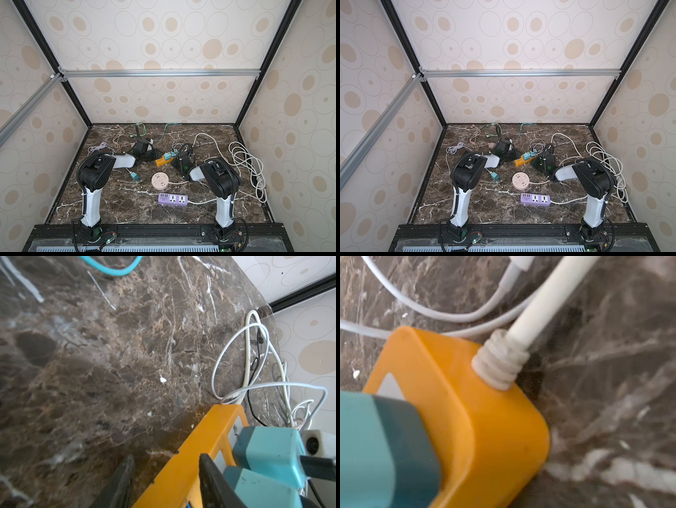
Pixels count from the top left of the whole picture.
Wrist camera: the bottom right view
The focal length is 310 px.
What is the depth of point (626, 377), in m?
0.075
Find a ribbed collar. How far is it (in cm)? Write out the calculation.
Location: (498, 364)
Opposite edges: (482, 345), (517, 375)
Span in the image = √((517 - 482)² + (375 - 345)²) = 46 px
True span ≈ 1.2 cm
Depth = focal length · true span / span in the image = 310 · 1.2 / 46 = 8.1 cm
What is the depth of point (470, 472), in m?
0.071
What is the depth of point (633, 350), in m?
0.075
